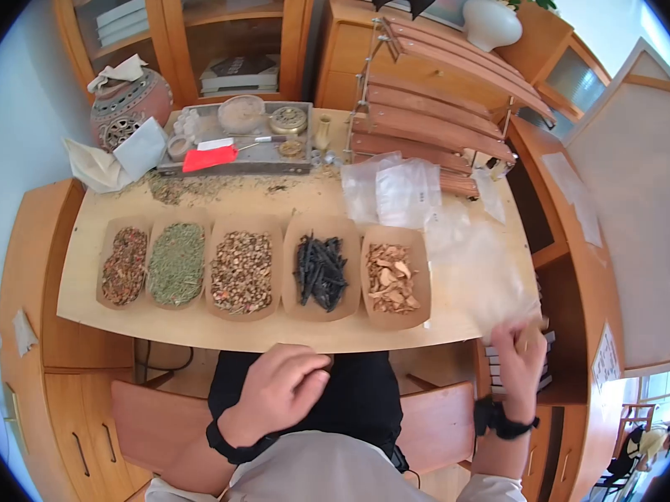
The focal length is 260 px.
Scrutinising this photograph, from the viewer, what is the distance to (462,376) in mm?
1082

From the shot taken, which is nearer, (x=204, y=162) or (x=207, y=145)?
(x=204, y=162)

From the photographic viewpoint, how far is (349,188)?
0.446 m

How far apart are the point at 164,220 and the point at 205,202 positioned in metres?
0.084

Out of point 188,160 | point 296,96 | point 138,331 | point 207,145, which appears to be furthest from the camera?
point 296,96

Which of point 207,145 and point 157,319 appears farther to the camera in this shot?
point 207,145

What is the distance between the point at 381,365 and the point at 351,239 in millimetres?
370

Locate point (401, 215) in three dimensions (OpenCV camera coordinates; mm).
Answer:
(117, -63, 443)

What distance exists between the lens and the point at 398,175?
0.437 metres

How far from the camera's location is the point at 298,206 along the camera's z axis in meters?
0.457

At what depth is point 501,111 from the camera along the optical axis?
1.496ft

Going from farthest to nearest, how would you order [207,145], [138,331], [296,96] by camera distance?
[296,96] > [207,145] > [138,331]

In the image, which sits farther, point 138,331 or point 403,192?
point 403,192

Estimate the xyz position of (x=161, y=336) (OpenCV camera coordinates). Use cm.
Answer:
(-27.6, 13.7, 32.6)

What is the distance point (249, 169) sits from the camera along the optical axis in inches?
17.55

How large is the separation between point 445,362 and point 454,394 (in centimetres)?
61.4

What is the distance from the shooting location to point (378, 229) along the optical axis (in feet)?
1.416

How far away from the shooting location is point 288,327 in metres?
0.364

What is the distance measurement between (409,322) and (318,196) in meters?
0.273

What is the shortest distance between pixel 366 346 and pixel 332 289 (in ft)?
0.349

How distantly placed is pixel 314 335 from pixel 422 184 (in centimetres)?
32.7

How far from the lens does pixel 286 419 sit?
9.49 inches

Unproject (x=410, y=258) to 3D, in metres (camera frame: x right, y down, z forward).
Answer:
(0.132, 0.014, 0.441)
